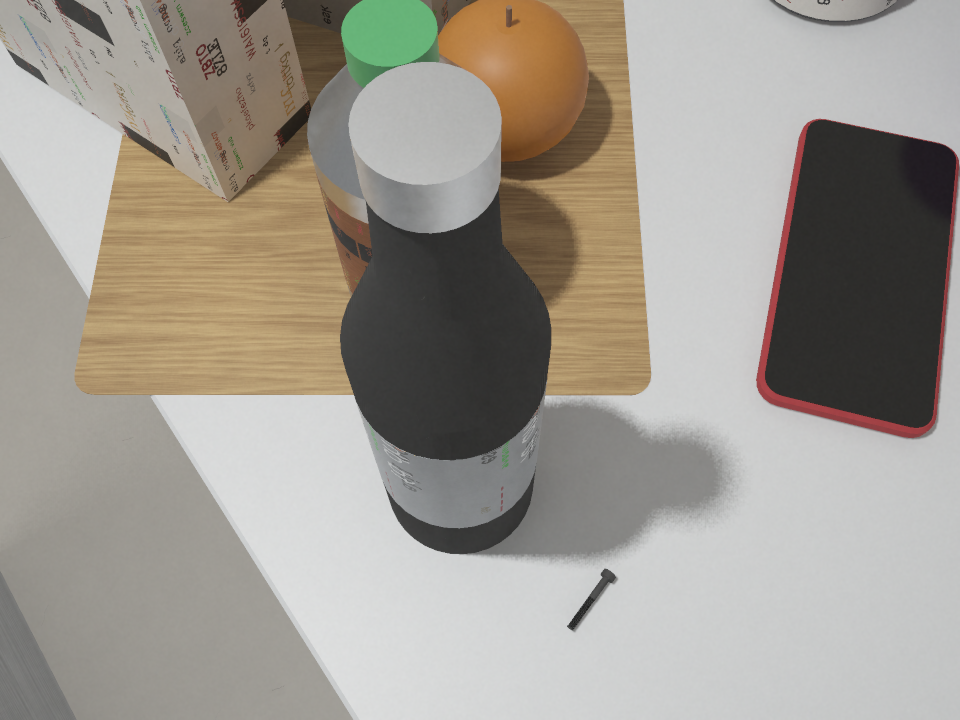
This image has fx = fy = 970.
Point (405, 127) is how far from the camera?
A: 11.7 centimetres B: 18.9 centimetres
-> B
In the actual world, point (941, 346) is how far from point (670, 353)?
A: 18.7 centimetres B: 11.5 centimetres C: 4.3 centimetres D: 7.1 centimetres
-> B
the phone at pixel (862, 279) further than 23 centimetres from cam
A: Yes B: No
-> A
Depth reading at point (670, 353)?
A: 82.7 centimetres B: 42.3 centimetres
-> B
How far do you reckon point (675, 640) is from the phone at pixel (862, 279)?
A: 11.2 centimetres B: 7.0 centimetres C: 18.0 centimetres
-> C
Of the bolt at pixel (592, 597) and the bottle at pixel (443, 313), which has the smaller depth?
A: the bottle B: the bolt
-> A
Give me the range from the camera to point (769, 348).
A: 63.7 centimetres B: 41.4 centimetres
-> B
